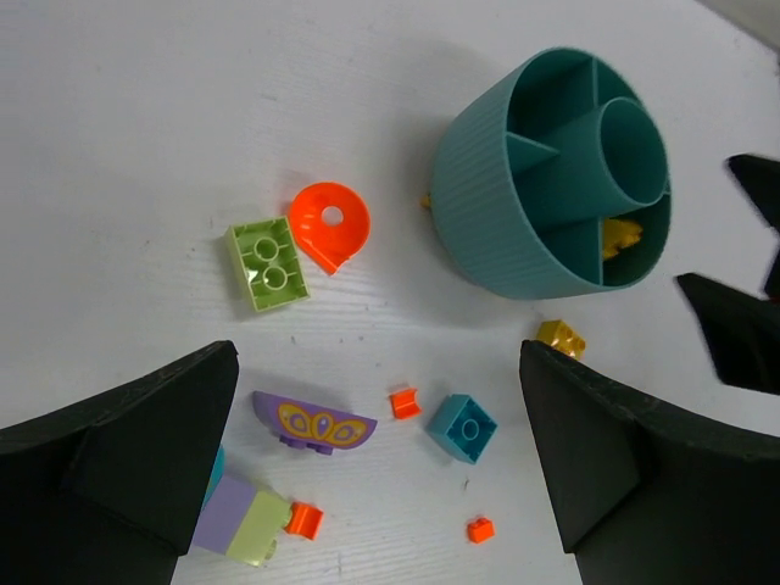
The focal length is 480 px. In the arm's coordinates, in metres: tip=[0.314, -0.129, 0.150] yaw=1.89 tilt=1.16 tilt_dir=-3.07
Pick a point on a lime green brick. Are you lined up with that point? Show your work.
Lime green brick: at (263, 255)
Spot straight below the gripper: (265, 372)
Error right in the image: about -0.007 m
Error up in the image: about 0.064 m
Image right, in the arm's axes = (cos(yaw), sin(yaw)) = (cos(1.89), sin(1.89)) = (-0.314, 0.949)
Image up, in the arm's axes = (-sin(yaw), cos(yaw)) = (-0.949, -0.314)
Move = error right * image right + error up * image up = -0.007 * (-0.314, 0.949) + 0.064 * (-0.949, -0.314) = (-0.059, -0.027) m
New position = tip + move = (0.314, -0.129) + (-0.059, -0.027) = (0.255, -0.156) m
Length of the move = sqrt((-0.059)^2 + (-0.027)^2) = 0.065 m
Lined up (within 0.02 m)? 0.065 >= 0.02, so no
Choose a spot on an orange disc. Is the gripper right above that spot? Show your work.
Orange disc: at (329, 216)
Spot straight below the gripper: (265, 372)
Error right in the image: about 0.029 m
Error up in the image: about 0.092 m
Image right, in the arm's axes = (cos(yaw), sin(yaw)) = (cos(1.89), sin(1.89)) = (-0.314, 0.949)
Image up, in the arm's axes = (-sin(yaw), cos(yaw)) = (-0.949, -0.314)
Move = error right * image right + error up * image up = 0.029 * (-0.314, 0.949) + 0.092 * (-0.949, -0.314) = (-0.096, -0.001) m
New position = tip + move = (0.314, -0.129) + (-0.096, -0.001) = (0.218, -0.130) m
Length of the move = sqrt((-0.096)^2 + (-0.001)^2) = 0.096 m
Lined up (within 0.02 m)? 0.096 >= 0.02, so no
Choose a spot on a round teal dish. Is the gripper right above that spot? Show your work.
Round teal dish: at (556, 152)
Spot straight below the gripper: (265, 372)
Error right in the image: about 0.134 m
Error up in the image: about 0.121 m
Image right, in the arm's axes = (cos(yaw), sin(yaw)) = (cos(1.89), sin(1.89)) = (-0.314, 0.949)
Image up, in the arm's axes = (-sin(yaw), cos(yaw)) = (-0.949, -0.314)
Move = error right * image right + error up * image up = 0.134 * (-0.314, 0.949) + 0.121 * (-0.949, -0.314) = (-0.157, 0.089) m
New position = tip + move = (0.314, -0.129) + (-0.157, 0.089) = (0.157, -0.040) m
Length of the move = sqrt((-0.157)^2 + 0.089^2) = 0.180 m
Lined up (within 0.02 m)? 0.180 >= 0.02, so no
